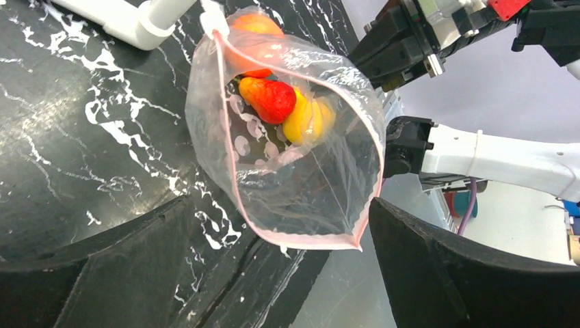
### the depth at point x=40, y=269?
5.7 centimeters or so.

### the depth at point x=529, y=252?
230.5 centimeters or so.

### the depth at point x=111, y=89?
28.5 centimeters or so.

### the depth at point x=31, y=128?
24.0 centimeters or so.

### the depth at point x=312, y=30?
52.8 centimeters or so.

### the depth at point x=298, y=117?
40.6 centimeters or so.

